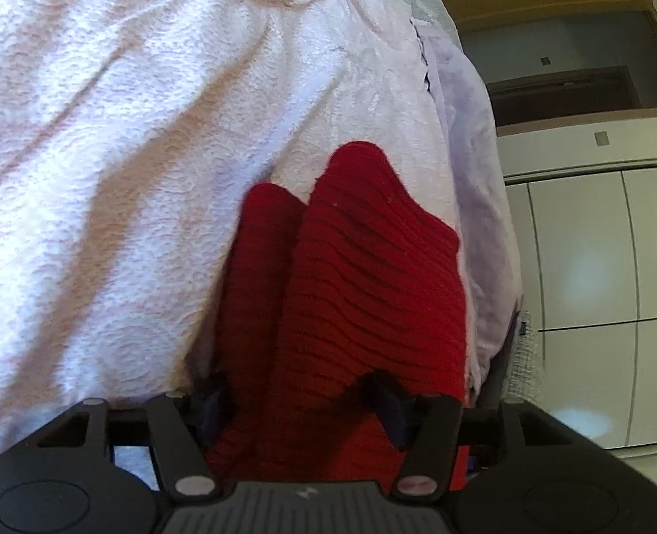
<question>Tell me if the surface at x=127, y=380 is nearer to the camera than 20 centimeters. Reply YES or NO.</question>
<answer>YES</answer>
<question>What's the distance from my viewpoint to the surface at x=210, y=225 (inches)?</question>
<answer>approximately 5.2 inches</answer>
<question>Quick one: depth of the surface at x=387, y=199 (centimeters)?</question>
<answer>approximately 14.4 centimeters</answer>
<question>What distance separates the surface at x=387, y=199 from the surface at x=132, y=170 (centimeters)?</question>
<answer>approximately 9.2 centimeters</answer>
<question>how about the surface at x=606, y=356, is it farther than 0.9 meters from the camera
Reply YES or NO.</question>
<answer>YES</answer>
